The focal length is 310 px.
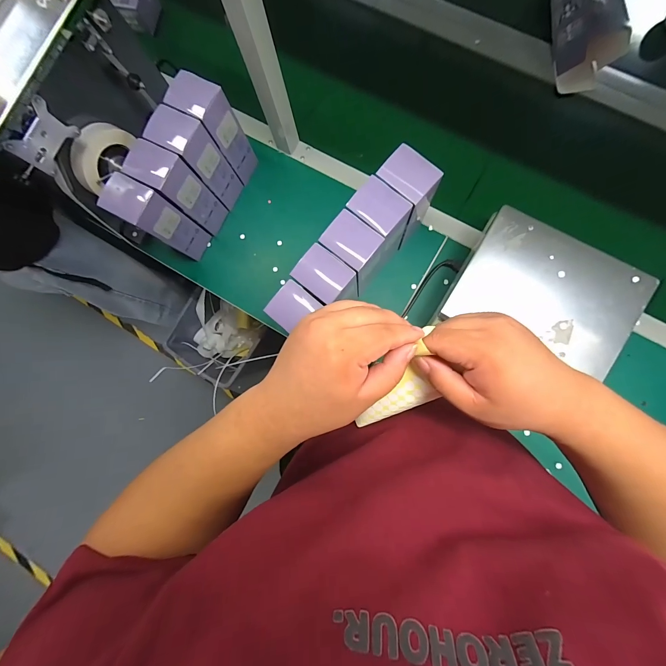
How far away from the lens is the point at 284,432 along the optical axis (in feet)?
0.789

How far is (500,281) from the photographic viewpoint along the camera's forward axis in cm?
53.7

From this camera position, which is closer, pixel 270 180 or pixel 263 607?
pixel 263 607

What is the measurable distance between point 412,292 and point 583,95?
1.838 feet

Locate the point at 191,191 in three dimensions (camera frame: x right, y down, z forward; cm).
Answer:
(-25.5, -25.5, 55.6)

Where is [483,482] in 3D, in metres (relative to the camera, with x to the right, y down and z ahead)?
(0.128, 0.127, 0.263)

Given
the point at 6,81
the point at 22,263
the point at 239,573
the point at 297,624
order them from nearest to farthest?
1. the point at 297,624
2. the point at 239,573
3. the point at 6,81
4. the point at 22,263

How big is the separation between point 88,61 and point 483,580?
34.21 inches

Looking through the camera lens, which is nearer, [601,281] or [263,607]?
[263,607]

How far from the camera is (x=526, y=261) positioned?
0.529 meters

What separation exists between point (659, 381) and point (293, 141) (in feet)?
2.810

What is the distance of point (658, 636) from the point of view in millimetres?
148

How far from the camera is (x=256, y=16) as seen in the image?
431 millimetres

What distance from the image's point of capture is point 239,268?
670 millimetres

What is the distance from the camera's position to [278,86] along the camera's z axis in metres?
0.540

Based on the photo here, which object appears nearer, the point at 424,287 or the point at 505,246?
the point at 505,246

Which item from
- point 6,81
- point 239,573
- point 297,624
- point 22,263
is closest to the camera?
point 297,624

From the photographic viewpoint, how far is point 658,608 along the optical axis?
15.8 centimetres

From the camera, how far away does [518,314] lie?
531 mm

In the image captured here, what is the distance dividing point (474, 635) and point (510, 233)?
548mm

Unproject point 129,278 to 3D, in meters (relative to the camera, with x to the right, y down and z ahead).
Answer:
(-0.559, -0.151, 0.848)

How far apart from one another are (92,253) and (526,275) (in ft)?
3.053

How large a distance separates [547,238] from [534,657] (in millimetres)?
562
